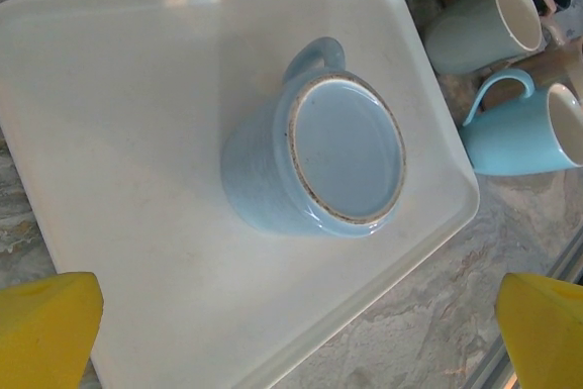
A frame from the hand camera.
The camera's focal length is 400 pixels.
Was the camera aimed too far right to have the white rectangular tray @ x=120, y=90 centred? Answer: yes
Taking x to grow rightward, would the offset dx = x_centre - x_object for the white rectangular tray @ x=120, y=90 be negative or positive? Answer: positive
